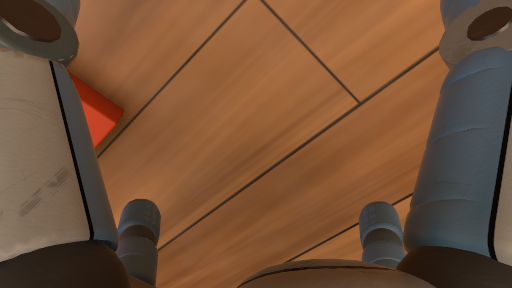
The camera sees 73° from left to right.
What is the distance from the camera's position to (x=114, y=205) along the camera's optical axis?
0.295 m

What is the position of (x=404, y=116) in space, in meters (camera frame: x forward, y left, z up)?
(0.236, -0.101, 0.019)

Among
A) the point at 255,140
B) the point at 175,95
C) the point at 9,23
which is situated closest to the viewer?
the point at 9,23

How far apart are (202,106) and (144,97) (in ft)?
0.126

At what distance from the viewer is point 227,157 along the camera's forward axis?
0.854 feet

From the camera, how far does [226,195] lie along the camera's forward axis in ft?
0.936

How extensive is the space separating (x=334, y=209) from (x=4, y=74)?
267mm

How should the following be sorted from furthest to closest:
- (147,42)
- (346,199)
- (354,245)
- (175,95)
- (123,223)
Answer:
(354,245) → (346,199) → (175,95) → (147,42) → (123,223)

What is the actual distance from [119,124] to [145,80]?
0.139 ft

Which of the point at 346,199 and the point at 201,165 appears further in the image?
the point at 346,199

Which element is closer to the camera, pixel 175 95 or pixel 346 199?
pixel 175 95

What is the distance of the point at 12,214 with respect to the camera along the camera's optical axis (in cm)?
4.9

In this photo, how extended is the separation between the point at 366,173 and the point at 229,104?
0.120 m

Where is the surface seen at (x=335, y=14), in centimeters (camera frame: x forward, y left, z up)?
(19.5, -4.5, 7.3)

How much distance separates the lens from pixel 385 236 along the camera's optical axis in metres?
0.167

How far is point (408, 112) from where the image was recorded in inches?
9.22

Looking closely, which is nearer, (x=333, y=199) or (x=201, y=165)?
(x=201, y=165)

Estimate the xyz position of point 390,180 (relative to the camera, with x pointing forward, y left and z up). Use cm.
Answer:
(27.3, -10.5, -2.9)

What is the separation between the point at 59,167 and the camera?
0.182 feet

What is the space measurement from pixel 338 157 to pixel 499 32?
0.639 ft

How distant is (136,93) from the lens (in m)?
0.228

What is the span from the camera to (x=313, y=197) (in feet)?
0.937

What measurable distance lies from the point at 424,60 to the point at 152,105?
0.573ft
